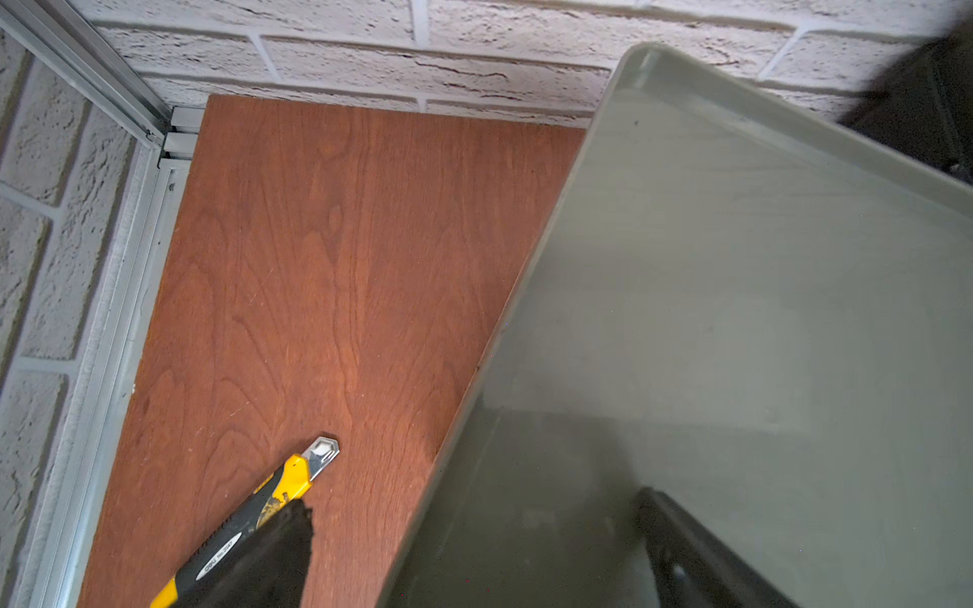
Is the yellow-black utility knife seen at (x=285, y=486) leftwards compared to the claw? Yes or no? Yes
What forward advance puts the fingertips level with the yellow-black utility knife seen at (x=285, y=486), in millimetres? The remaining forward travel before the fingers are even with the yellow-black utility knife seen at (x=285, y=486) is 120 mm.
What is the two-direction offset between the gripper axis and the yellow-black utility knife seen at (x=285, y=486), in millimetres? To center the yellow-black utility knife seen at (x=285, y=486) on the tool axis, the gripper moves 152 mm left and 148 mm down.
